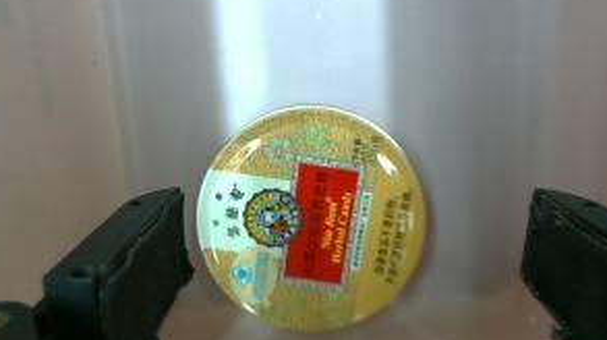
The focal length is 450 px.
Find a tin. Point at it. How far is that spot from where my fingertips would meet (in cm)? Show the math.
Where the fingertips would meet: at (349, 210), depth ≈ 11.2 cm
Tin: at (311, 216), depth ≈ 13.4 cm
Ahead = object depth − fingertip depth = 13.4 − 11.2 = 2.2 cm
Right of the fingertips ≈ -1.0 cm
Down from the fingertips ≈ 0.3 cm
Distance = √(ahead² + right² + down²) = √(2.2² + (-1.0)² + 0.3²) = 2.4 cm
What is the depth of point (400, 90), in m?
0.151
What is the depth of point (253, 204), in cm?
13.4
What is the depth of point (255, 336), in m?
0.166
